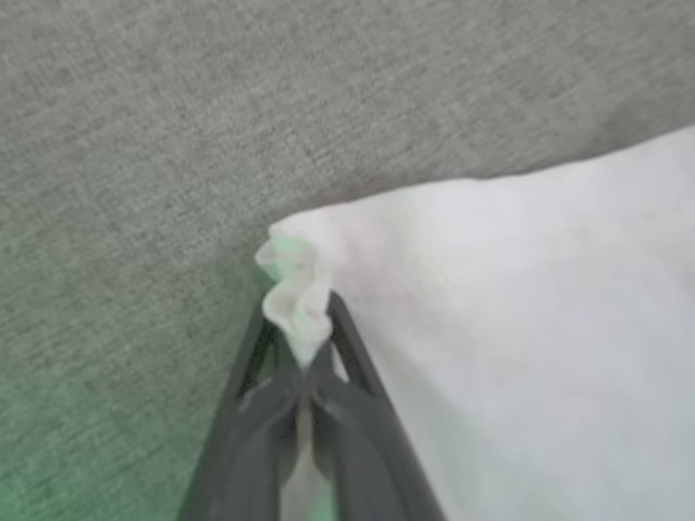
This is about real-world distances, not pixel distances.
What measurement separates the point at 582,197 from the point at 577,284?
18 millimetres

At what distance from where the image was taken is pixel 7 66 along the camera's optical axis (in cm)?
10.6

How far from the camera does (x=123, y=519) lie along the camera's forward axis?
0.328ft

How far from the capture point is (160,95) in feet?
0.368

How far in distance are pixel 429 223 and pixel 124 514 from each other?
0.075 meters

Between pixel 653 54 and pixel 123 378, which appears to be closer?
pixel 123 378

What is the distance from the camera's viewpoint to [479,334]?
0.381 ft

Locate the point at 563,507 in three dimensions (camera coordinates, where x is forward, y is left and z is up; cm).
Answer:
(11.6, -4.0, -4.6)

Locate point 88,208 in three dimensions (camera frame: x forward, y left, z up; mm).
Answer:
(106, 48, 10)

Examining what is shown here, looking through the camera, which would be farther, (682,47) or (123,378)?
(682,47)

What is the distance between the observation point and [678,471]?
0.123 m

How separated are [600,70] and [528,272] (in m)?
0.054

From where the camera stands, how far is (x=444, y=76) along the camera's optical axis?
0.416ft

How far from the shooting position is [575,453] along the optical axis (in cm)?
11.8

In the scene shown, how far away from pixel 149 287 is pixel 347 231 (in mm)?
38

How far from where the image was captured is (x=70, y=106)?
10.8 centimetres

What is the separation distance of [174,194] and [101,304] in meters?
0.024

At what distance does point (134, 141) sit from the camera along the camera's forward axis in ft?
0.359

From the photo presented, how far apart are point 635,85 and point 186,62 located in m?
0.102

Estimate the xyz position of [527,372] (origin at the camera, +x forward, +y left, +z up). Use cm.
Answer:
(11.8, -3.4, -2.1)
